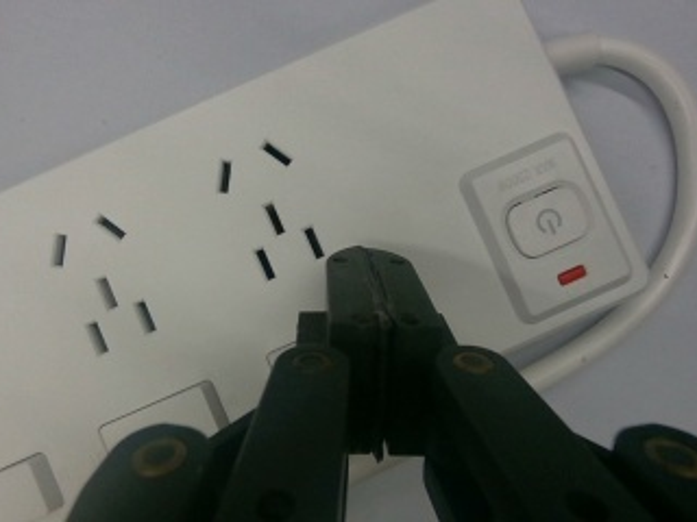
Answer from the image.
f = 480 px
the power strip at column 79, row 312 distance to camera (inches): 4.5
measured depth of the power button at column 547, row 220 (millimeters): 109
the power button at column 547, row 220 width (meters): 0.018
